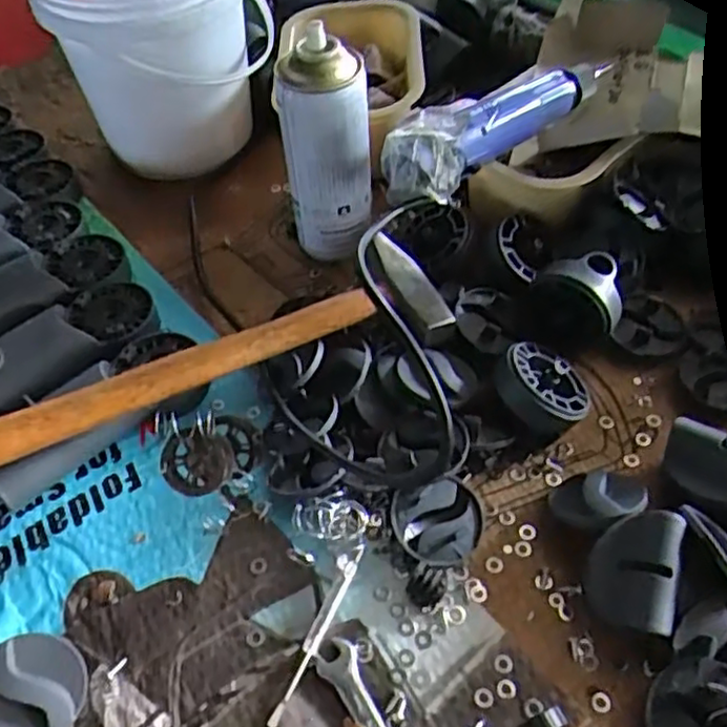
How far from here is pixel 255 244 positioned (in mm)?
645

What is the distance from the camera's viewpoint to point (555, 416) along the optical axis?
465mm

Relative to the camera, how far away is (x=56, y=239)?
61.4 cm

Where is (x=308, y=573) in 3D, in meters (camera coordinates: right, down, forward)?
(-0.033, 0.125, 0.436)

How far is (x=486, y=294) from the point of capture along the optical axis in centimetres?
54.6

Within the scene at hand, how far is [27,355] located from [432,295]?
0.288 meters

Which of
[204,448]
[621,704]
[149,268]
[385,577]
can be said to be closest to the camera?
[621,704]

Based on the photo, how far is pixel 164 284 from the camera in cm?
60.8

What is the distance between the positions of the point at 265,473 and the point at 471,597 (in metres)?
0.154

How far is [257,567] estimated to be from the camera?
0.440 m

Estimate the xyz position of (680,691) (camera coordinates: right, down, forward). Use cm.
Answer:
(16.2, 16.8, 37.3)

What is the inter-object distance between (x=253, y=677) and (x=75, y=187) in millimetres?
494

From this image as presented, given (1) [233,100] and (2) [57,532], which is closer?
(2) [57,532]

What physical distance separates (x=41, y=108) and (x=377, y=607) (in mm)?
663

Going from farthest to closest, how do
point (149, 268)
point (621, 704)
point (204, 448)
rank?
1. point (149, 268)
2. point (204, 448)
3. point (621, 704)

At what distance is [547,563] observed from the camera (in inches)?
17.24

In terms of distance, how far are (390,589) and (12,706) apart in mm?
211

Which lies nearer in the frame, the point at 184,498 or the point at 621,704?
the point at 621,704

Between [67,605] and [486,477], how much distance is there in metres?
0.270

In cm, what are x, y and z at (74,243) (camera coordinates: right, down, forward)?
(-24.4, -10.1, 61.4)

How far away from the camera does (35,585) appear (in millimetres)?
439

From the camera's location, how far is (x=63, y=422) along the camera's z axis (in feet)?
1.454
